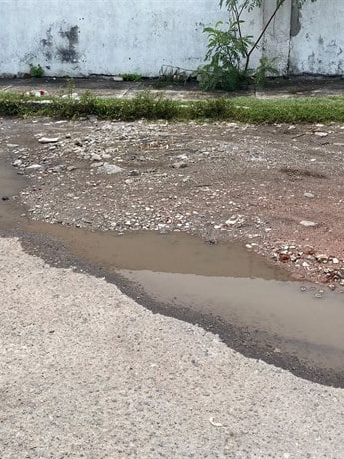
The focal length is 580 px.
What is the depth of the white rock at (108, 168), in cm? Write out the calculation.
Endpoints: (98, 165), (121, 171)
Physical size ~ 24.5 cm
Size in pixels = sqrt((121 - 98)**2 + (171 - 165)**2) = 24 px
Distance = focal length * physical size / size in pixels = 580 * 24.5 / 24 = 592.1 cm
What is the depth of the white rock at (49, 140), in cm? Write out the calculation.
Endpoints: (37, 140), (59, 140)
Physical size ~ 26.5 cm
Size in pixels = 59 - 37 = 22 px
Distance = focal length * physical size / size in pixels = 580 * 26.5 / 22 = 698.6 cm
